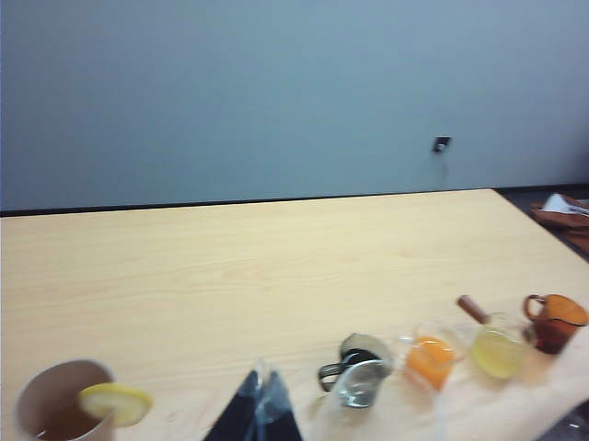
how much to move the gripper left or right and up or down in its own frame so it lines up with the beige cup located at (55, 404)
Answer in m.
It's 0.206 metres left and 0.235 metres down.
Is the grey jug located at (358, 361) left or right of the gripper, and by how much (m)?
My estimate is 0.067 metres right.
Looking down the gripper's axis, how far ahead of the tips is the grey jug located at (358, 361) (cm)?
About 25.9 centimetres, forward only.
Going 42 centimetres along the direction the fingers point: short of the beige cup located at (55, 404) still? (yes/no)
no
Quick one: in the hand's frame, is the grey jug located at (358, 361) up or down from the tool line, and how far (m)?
It's 0.273 metres down.
